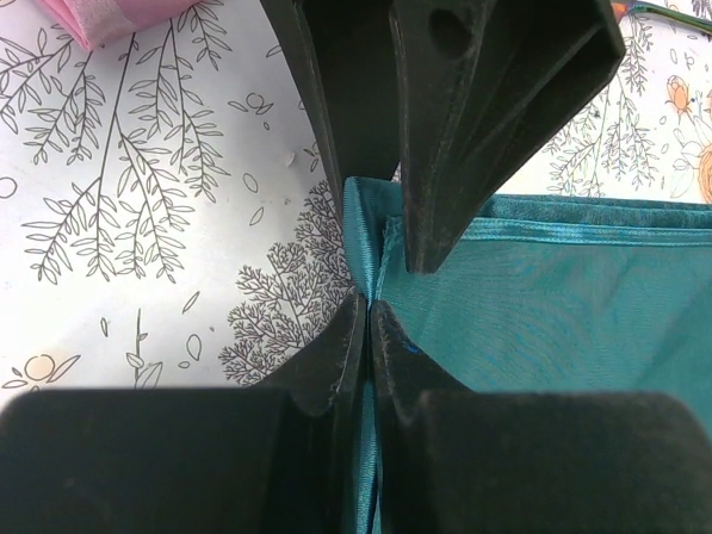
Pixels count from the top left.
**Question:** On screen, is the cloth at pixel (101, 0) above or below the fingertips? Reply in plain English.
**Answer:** In the frame, the cloth at pixel (101, 0) is above the fingertips.

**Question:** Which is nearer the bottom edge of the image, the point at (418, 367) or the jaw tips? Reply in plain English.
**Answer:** The point at (418, 367) is closer to the bottom edge than the jaw tips.

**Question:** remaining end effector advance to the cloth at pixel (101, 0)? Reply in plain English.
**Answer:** The approach-axis offset between the TCP and the cloth at pixel (101, 0) is 63 mm.

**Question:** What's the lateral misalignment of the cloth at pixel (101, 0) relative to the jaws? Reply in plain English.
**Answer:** The left/right displacement of the cloth at pixel (101, 0) relative to the tool tip is 79 mm left.

